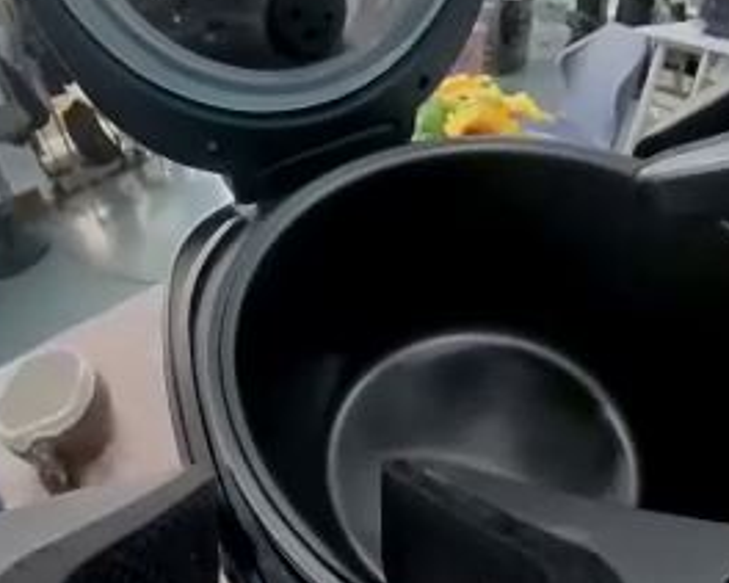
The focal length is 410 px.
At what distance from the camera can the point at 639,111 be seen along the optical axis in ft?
6.110

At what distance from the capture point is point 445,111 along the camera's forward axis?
42.8 cm

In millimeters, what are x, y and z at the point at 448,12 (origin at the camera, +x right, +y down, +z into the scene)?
(55, -163, 220)

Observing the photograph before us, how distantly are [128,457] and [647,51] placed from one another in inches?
62.84

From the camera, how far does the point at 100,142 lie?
222.1 cm

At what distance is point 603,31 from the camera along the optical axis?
1.285 metres

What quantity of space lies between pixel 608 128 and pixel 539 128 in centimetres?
26.7

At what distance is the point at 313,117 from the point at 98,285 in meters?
1.876

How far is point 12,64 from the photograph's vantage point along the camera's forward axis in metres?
1.602

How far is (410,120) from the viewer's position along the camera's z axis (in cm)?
24.7

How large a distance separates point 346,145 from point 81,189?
2.840 metres

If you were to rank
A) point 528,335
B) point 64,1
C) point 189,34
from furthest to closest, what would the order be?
point 528,335, point 189,34, point 64,1

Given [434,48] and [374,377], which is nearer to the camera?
[374,377]

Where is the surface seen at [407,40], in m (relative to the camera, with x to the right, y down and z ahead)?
(0.028, -0.143, 0.219)

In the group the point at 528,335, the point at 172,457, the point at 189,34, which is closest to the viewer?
the point at 189,34

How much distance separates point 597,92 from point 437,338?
1491mm

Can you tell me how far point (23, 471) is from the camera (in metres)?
0.274

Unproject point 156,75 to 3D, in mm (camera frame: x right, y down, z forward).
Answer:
(-84, -90, 146)

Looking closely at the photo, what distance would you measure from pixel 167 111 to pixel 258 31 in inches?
2.41

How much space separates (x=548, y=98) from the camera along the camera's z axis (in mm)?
3101

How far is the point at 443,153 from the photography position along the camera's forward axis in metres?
0.159

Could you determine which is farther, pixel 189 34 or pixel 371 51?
pixel 371 51

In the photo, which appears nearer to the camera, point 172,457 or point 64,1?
point 64,1
